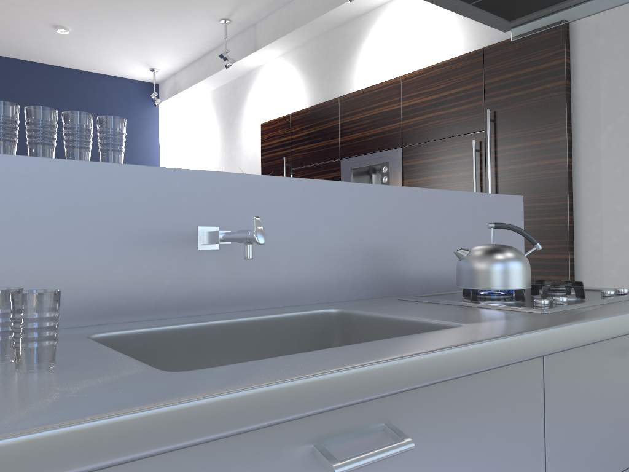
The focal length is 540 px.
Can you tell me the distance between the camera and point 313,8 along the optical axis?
5.11m

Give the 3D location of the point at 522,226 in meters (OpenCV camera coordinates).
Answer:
(0.93, -0.04, 2.42)

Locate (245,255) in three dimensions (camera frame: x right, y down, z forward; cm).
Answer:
(-17, 5, 130)

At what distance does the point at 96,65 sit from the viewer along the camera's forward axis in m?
7.20

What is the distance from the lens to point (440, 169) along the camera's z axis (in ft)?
13.9

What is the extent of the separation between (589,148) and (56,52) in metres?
6.16

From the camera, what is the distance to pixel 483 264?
1603mm

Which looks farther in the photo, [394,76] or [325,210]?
[394,76]

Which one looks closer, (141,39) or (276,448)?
(276,448)

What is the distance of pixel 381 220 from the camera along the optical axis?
1.88m

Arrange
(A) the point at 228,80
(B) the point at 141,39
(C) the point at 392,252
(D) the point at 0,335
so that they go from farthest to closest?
(A) the point at 228,80, (B) the point at 141,39, (C) the point at 392,252, (D) the point at 0,335

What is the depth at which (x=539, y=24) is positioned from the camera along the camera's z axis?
2270mm

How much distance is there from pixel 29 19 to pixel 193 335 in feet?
18.8

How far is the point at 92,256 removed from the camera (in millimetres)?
1293

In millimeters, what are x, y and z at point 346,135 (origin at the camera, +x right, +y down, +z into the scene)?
(297, -942, 5108)

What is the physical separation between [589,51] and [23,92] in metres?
6.52

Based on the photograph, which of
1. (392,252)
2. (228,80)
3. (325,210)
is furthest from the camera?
(228,80)

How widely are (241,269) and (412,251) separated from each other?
71 centimetres

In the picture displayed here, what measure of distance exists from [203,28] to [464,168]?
3.55 meters

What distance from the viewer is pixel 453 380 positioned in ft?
3.29

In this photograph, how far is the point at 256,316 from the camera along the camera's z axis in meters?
1.45

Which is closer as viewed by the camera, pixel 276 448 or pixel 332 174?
pixel 276 448

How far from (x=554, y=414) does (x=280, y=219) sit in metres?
0.88
